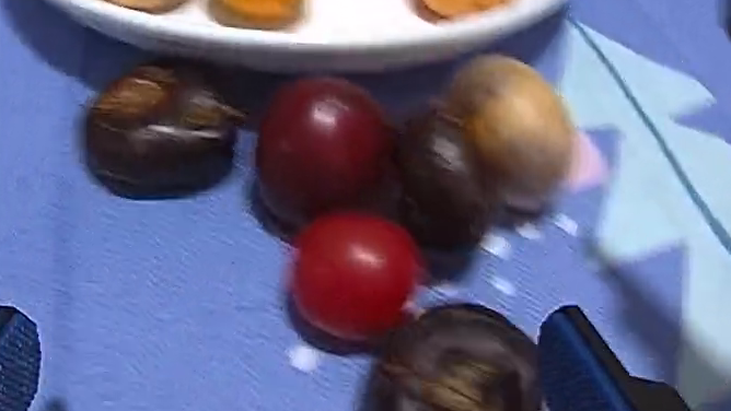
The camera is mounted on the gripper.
Question: In a horizontally flipped copy of this photo, is the tan fruit at (x=511, y=127) to the right or left of the red tomato at (x=355, y=274)?
Answer: Left

Question: Seen from the camera, does reaching the red tomato at (x=355, y=274) from its left put the hand between the dark brown fruit at (x=161, y=132) and the red tomato at (x=355, y=274)?
Answer: Yes

Question: A vertical line sweeps across the photo from left to right. Which does it reach last, the dark red plum at (x=325, y=154) or the dark brown fruit at (x=161, y=132)?
Answer: The dark red plum

